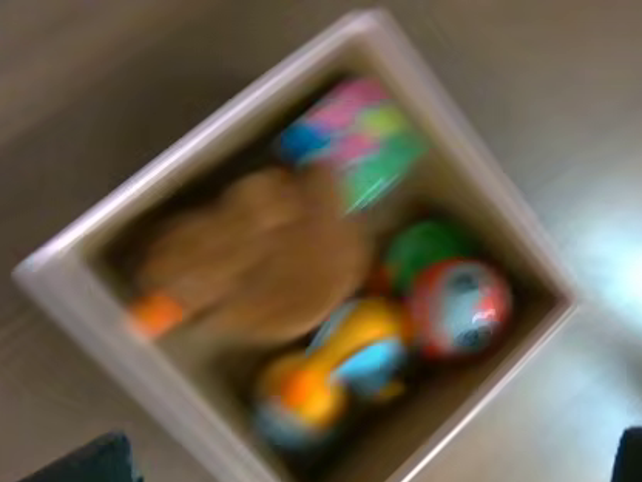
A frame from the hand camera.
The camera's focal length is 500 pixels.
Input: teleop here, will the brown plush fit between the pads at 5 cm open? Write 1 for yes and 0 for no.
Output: 0
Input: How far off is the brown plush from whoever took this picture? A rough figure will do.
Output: Roughly 25 cm from the viewpoint.
